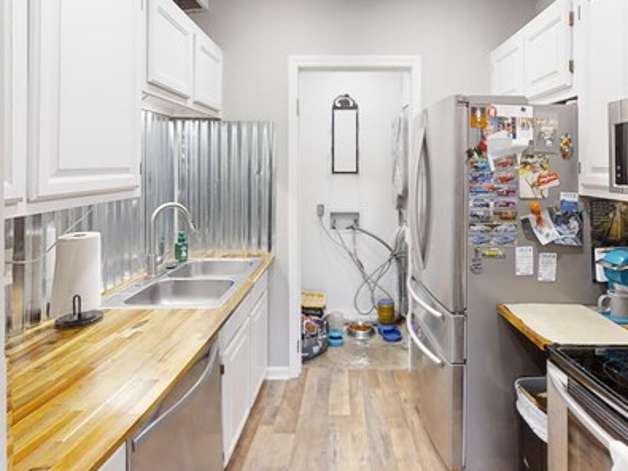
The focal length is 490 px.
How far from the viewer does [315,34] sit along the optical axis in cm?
348

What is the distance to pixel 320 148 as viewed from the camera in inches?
194

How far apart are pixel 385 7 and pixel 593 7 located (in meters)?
1.72

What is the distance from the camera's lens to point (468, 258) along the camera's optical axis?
2.24m

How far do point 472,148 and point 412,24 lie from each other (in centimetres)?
164

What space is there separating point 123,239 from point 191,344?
3.65ft

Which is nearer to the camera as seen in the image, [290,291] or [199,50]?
[199,50]

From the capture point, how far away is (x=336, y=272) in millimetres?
4934

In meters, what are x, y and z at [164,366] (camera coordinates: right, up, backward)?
(-0.44, -0.39, -1.48)

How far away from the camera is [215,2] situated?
347 cm

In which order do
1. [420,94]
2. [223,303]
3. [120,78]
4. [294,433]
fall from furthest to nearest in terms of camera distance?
[420,94] → [294,433] → [223,303] → [120,78]

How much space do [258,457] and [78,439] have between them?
1611 mm

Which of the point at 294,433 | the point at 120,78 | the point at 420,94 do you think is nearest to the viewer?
the point at 120,78

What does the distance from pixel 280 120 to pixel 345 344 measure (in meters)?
2.04

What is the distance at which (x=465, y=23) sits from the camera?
3.41m

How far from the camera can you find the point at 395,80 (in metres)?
4.85

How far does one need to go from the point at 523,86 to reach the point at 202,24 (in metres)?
2.21

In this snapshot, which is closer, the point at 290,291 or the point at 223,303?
the point at 223,303

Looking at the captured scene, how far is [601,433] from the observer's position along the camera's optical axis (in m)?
1.20

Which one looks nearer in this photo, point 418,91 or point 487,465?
point 487,465

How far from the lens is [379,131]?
4.90 m

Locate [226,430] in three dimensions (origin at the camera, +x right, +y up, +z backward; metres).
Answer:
(-0.39, -0.87, -2.19)

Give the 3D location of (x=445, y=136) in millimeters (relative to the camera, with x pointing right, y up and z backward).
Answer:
(640, 478, -2316)
